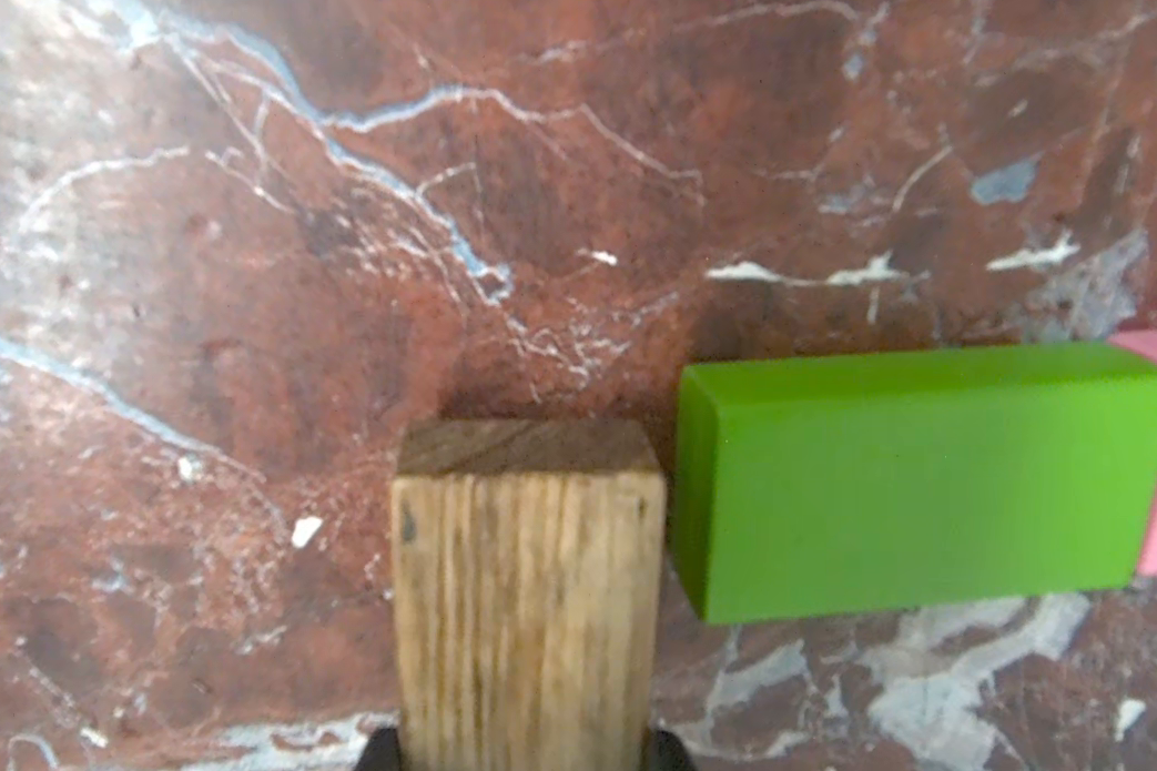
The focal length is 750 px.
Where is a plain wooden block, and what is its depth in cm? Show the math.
Pixel: (531, 507)
Edges: (399, 671), (650, 671)
Apparent size = 650 − 399 = 251 px
Real size ≈ 2.8 cm
Distance = focal length × real size ÷ apparent size = 750 × 2.8 ÷ 251 = 8.4 cm
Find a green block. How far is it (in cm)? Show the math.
Pixel: (886, 479)
Edges: (918, 352), (933, 602)
Apparent size = √((933 − 918)² + (602 − 352)²) = 250 px
Real size ≈ 3.1 cm
Distance = focal length × real size ÷ apparent size = 750 × 3.1 ÷ 250 = 9.3 cm
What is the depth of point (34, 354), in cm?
9.2
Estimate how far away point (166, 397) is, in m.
0.096
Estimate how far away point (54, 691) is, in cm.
10.8
